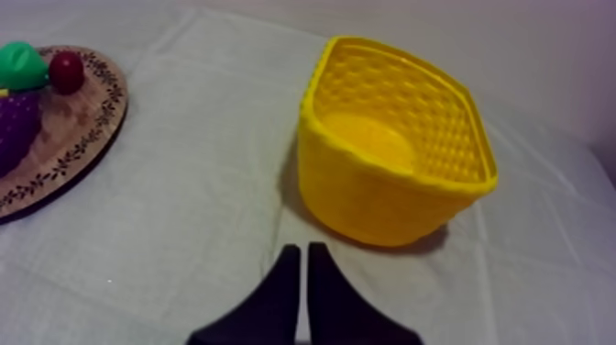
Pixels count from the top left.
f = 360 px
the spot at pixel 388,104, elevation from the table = 1.4 inches
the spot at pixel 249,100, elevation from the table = 0.0 inches
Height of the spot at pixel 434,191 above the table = 4.0 inches
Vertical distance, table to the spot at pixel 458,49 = 2.6 inches
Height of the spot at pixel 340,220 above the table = 1.2 inches
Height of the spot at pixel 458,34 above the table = 3.6 inches
